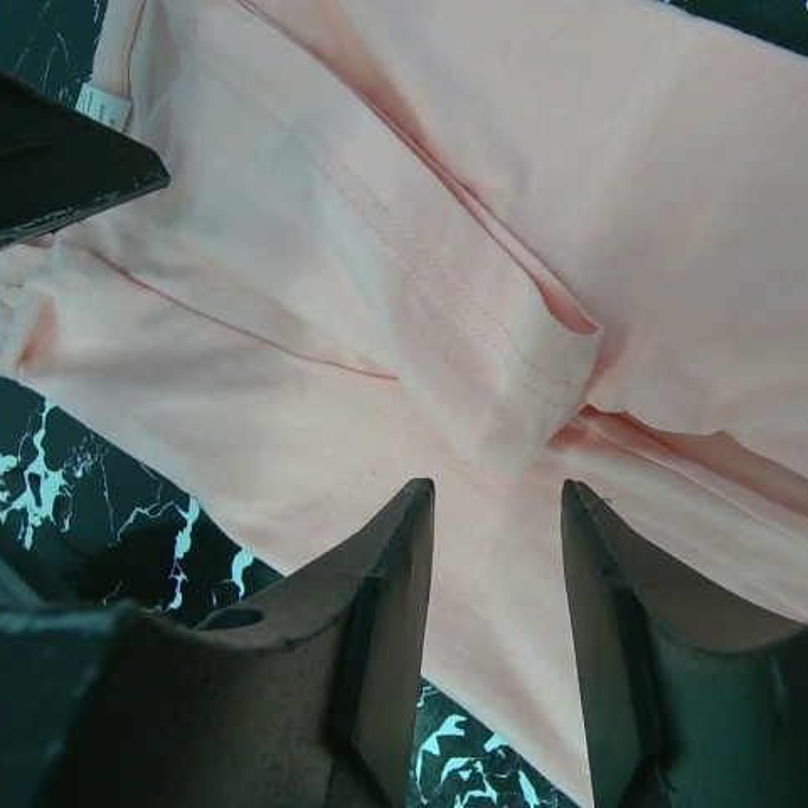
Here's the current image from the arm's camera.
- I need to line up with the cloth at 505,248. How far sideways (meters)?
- right 0.003 m
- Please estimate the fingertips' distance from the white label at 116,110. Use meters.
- around 0.251 m
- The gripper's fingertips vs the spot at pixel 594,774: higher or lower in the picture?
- higher
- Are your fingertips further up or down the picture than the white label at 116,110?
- down
